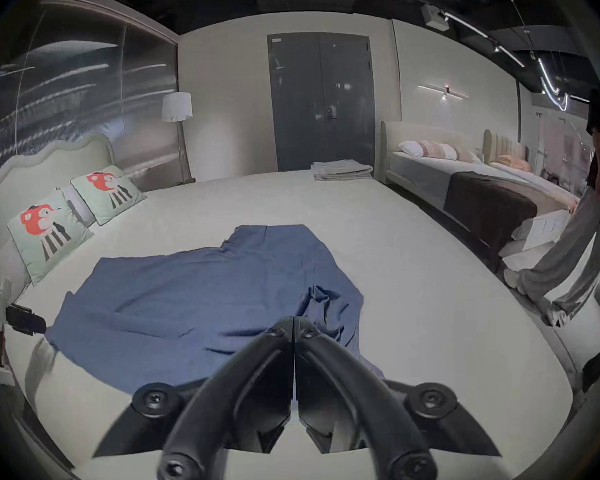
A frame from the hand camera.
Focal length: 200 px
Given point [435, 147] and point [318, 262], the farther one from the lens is point [435, 147].
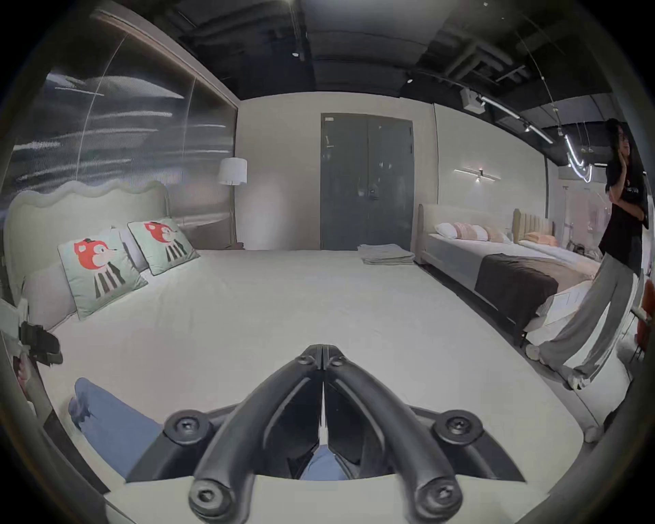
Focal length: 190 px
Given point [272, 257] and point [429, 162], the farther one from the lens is point [429, 162].
